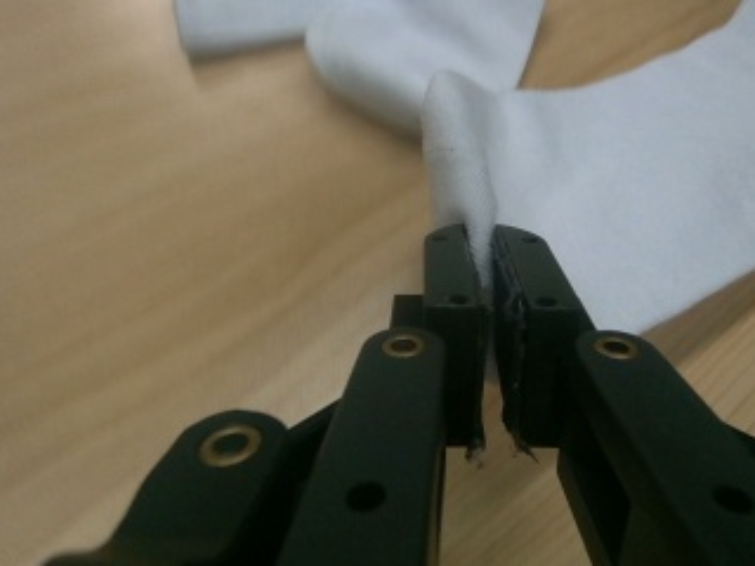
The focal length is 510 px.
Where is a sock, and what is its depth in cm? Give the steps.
Location: (381, 41)
Edges: (314, 67), (522, 67)
Size in the image = 522 − 314 = 208 px
Real size ≈ 8.1 cm
Depth = focal length × real size / size in the image = 510 × 8.1 / 208 = 19.9 cm
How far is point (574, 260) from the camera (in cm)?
14.4
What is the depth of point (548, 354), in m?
0.08
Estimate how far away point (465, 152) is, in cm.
12.7
